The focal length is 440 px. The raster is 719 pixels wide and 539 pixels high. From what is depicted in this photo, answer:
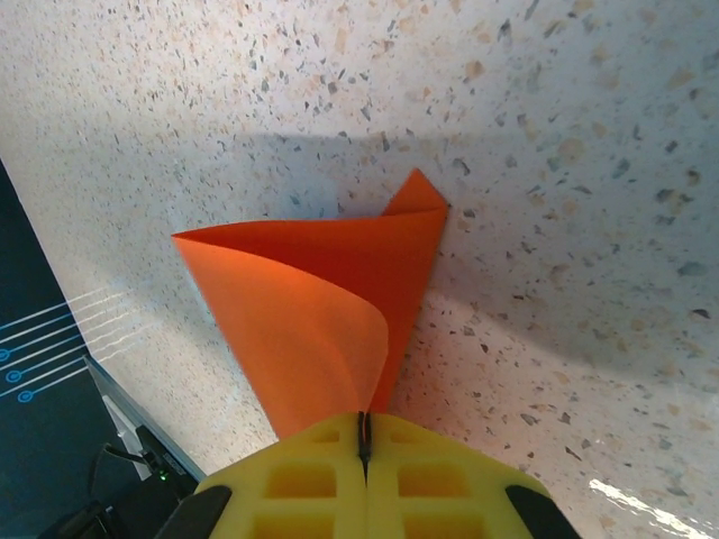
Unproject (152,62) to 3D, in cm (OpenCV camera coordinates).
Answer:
(-8.2, -8.3, 17.1)

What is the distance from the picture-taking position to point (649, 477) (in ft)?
0.31

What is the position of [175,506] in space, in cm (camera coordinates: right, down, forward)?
(-18.7, 23.5, 43.9)

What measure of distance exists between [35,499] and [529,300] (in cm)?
85.4

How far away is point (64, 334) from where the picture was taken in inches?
25.67

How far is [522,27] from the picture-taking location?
0.252 feet

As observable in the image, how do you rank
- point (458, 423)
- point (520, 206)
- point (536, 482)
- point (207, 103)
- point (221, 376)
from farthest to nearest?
1. point (221, 376)
2. point (207, 103)
3. point (458, 423)
4. point (520, 206)
5. point (536, 482)

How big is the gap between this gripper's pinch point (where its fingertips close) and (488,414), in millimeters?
44

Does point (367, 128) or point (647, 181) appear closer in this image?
point (647, 181)

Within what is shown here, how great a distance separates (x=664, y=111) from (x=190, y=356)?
28.4 cm

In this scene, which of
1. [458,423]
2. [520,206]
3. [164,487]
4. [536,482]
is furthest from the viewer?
[164,487]

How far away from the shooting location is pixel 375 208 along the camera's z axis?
0.12 metres

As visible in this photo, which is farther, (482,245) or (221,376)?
(221,376)

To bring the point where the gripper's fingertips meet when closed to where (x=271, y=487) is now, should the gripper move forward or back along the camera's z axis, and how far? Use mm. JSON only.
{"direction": "back", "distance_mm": 27}

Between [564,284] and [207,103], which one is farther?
[207,103]

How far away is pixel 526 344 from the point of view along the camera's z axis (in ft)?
0.34

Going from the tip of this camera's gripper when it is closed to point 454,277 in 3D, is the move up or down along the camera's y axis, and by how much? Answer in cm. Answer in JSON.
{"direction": "up", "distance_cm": 3.4}

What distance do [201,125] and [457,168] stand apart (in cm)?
11.1

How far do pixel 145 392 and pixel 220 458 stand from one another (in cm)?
15.5

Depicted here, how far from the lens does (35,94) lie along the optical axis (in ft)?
0.99

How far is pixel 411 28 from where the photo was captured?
9.1cm

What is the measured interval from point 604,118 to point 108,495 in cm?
52.4

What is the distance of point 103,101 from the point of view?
0.728 feet

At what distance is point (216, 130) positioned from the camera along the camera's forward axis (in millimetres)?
159

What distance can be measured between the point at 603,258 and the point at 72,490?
882 millimetres

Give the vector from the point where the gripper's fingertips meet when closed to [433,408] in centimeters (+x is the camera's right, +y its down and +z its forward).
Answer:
(2.1, 0.7, 4.3)

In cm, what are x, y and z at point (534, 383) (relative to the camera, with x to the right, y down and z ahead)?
(4.2, 2.6, 10.5)
